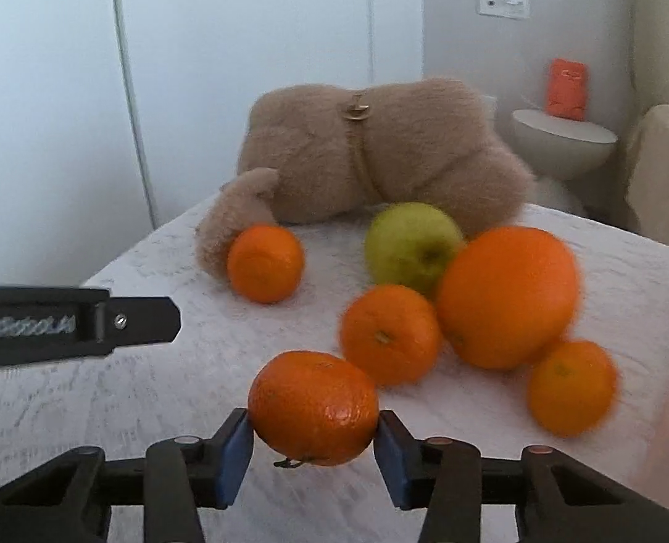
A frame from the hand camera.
Operator: In this picture, how far from the camera is pixel (334, 144), in inches? Format: JSON
Robot: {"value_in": 11.7}
Operator: the depth at pixel (641, 146), in inches? Format: JSON
Robot: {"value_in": 41.9}
Operator: I'd like the distance from the camera to pixel (400, 433). [inches] Format: JSON
Robot: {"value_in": 4.2}
Operator: i need the depth for pixel (100, 499)
[inches] Format: JSON
Robot: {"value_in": 2.8}
Operator: Given pixel (195, 37) and pixel (297, 495), return the one farther from the camera. Format: JSON
Robot: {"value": "pixel (195, 37)"}
Operator: Please tell me the depth of pixel (160, 361) as seen from the camera. [inches] Format: JSON
Robot: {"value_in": 8.9}
Operator: Kindly provide the distance between pixel (160, 361) and pixel (297, 495). [inches] Format: JSON
Robot: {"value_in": 4.3}
Operator: How far is pixel (195, 37) away from pixel (334, 144), in inches? Format: JSON
Robot: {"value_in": 18.0}
